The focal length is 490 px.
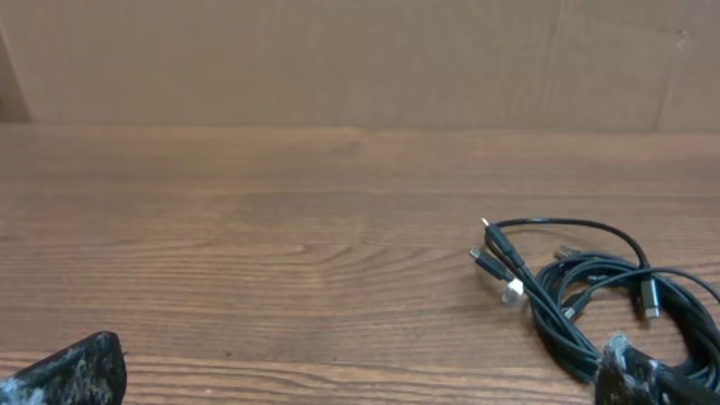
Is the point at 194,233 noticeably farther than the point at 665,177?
No

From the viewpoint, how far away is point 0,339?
324 millimetres

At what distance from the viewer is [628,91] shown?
1.861ft

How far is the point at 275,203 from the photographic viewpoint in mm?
460

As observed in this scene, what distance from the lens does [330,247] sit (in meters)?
0.401

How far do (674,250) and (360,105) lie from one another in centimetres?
36.3

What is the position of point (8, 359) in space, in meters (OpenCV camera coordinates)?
(-0.222, 0.099, 0.309)

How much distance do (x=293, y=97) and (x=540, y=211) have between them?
1.048 feet

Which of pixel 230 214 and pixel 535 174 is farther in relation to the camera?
pixel 535 174

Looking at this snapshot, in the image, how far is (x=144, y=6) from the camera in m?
0.543

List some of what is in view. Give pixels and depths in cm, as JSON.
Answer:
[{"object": "brown cardboard wall", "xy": [335, 11], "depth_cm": 53.8}]

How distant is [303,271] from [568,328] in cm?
19.0

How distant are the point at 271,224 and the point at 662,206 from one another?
1.177 ft

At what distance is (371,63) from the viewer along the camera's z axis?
566 millimetres

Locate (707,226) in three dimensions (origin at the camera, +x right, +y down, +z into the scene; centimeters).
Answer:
(30.3, 2.1, 41.5)

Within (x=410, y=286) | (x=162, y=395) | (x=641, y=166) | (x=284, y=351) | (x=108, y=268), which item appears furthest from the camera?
(x=641, y=166)

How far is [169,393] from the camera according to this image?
0.286m

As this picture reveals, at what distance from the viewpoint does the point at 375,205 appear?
45.4cm
